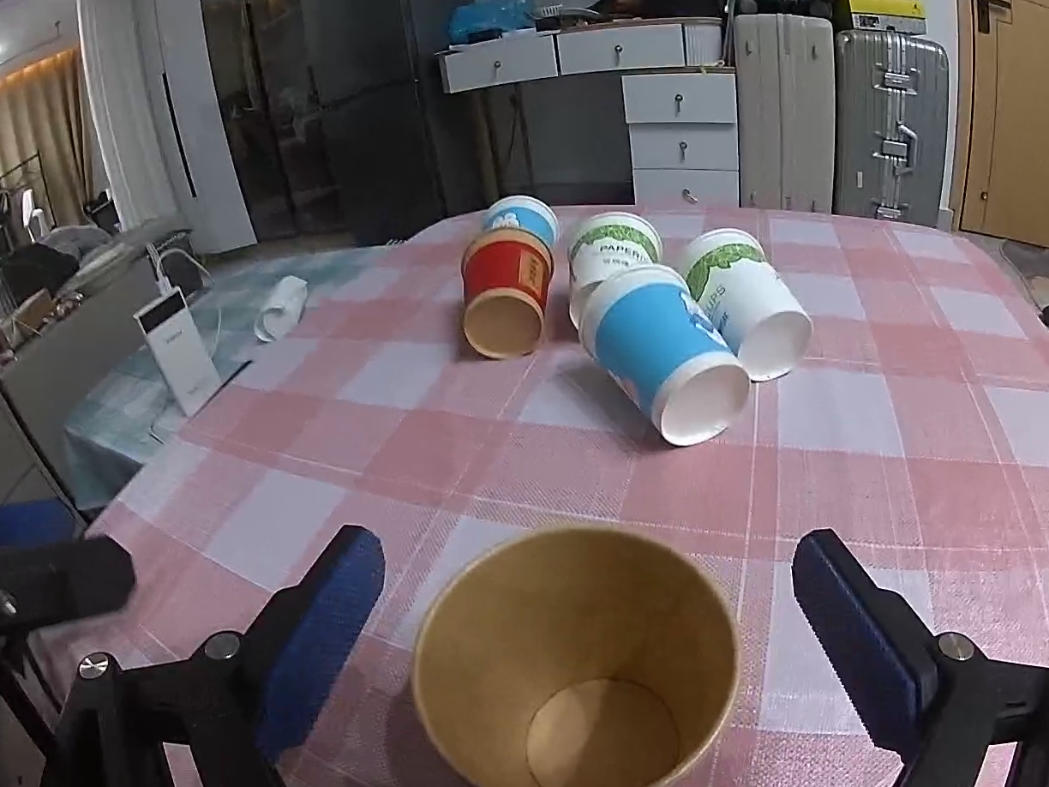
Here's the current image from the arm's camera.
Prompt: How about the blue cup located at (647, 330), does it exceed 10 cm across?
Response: No.

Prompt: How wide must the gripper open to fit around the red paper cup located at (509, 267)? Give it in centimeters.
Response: 5.7 cm.

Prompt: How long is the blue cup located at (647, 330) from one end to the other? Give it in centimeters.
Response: 10.3 cm.

